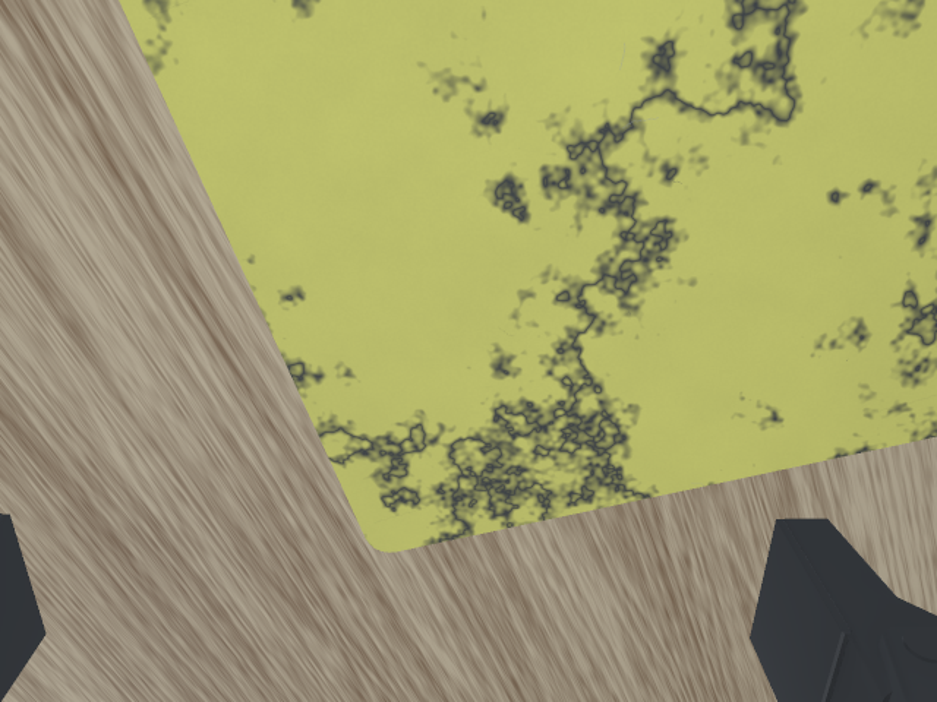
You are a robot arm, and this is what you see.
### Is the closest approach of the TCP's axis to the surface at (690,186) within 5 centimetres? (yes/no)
no

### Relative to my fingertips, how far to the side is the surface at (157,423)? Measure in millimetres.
left 89 millimetres

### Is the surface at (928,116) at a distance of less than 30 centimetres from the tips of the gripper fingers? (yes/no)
yes

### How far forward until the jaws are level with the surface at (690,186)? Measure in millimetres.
roughly 114 millimetres

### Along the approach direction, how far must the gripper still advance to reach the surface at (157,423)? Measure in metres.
roughly 0.122 metres

